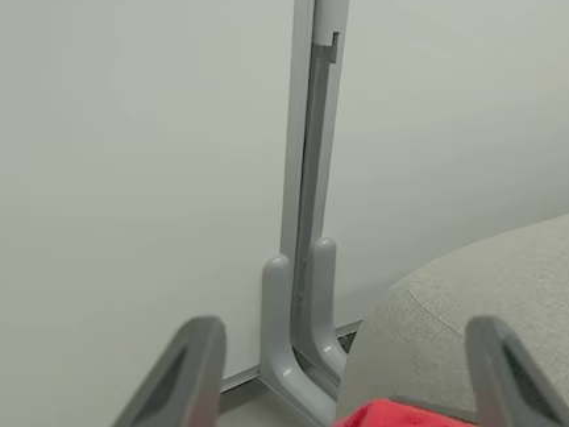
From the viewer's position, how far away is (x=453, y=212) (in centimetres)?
99.7

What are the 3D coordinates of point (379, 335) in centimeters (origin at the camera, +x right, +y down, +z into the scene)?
(8.7, 11.1, 57.5)

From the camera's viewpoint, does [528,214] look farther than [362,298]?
Yes

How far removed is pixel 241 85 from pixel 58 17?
187 millimetres

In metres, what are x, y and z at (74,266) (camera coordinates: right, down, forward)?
(-0.200, 0.053, 0.642)

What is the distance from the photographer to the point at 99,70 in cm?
59.0

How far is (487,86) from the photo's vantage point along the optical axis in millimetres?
920

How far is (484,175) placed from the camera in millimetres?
1002

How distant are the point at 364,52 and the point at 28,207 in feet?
1.326

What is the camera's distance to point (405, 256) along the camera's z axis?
38.05 inches

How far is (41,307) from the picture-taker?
0.637 meters

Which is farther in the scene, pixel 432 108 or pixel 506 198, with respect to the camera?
pixel 506 198

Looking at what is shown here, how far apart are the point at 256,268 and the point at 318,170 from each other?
140mm

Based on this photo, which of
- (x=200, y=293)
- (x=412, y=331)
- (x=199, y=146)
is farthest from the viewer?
(x=200, y=293)

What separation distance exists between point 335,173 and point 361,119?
0.074m

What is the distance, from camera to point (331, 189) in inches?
32.43

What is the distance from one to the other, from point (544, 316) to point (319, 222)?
378mm

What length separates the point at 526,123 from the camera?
101.4cm

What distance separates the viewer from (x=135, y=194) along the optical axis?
0.654m

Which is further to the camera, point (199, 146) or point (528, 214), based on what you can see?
point (528, 214)

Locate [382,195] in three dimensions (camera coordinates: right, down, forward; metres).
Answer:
(0.135, -0.024, 0.885)

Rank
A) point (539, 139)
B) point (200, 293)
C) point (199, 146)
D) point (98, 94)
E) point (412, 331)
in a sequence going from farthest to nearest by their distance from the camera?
point (539, 139)
point (200, 293)
point (199, 146)
point (98, 94)
point (412, 331)
